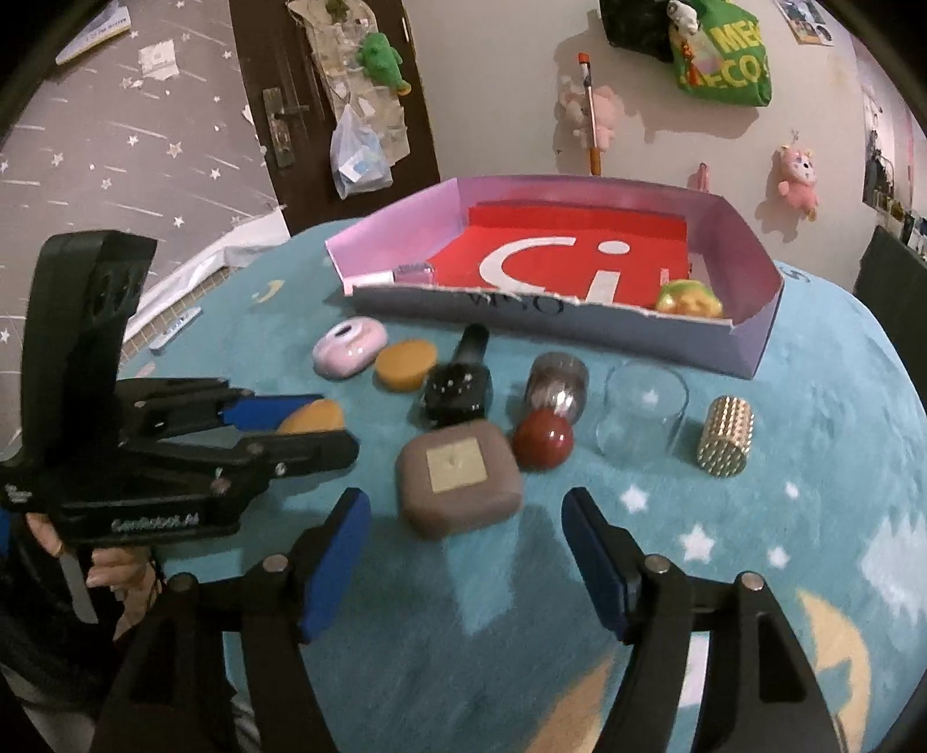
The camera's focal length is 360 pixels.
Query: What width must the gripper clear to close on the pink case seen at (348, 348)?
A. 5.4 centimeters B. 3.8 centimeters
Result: A
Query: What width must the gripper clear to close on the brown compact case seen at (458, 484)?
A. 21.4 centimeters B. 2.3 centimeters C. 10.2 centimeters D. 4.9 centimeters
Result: D
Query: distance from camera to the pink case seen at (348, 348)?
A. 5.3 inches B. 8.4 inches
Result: B
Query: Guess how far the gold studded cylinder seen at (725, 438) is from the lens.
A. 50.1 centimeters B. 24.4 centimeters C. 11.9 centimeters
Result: C
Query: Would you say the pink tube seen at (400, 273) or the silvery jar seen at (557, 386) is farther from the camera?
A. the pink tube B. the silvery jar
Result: A
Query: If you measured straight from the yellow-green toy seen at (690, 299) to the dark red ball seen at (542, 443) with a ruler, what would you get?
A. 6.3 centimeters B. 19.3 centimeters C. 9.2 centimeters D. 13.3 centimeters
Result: D
